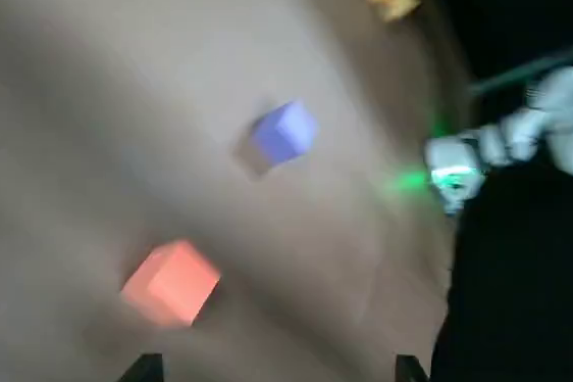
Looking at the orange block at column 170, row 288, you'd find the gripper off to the right in this shot.
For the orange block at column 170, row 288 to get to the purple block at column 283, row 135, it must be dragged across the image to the right.
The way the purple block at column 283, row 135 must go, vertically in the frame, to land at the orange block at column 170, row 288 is down.
